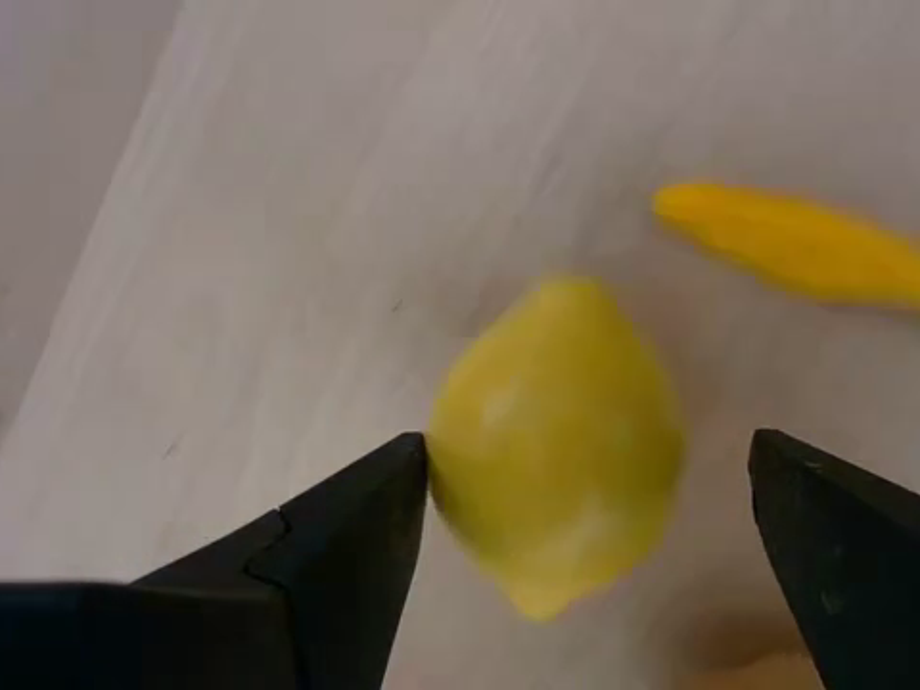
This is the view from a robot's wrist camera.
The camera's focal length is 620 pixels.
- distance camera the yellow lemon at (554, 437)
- 9.7cm
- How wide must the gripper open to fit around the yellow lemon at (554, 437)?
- 4.5cm
